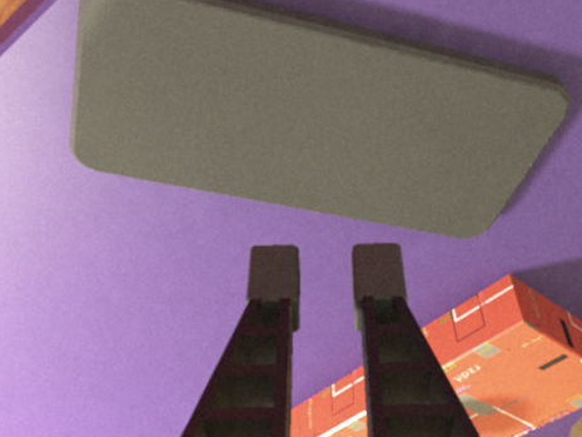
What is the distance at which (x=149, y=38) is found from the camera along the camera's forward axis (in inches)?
8.03

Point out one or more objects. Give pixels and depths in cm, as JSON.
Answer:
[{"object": "box", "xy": [491, 368], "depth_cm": 30.2}, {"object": "phone", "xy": [299, 108], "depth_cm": 22.2}]

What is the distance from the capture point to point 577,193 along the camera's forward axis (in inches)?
10.30

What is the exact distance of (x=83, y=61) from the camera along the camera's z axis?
21.0 centimetres

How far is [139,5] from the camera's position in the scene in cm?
19.6

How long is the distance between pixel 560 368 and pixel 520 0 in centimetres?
17.1

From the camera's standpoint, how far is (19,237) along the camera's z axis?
27.7 centimetres

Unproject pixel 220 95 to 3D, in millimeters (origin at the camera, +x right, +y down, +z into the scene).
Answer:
(-22, -38, 219)

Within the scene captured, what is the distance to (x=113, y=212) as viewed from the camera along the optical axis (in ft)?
0.88

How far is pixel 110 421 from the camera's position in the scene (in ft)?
1.25

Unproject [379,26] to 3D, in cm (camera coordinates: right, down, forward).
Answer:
(2.7, -5.8, 21.0)

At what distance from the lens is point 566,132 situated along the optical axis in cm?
24.0
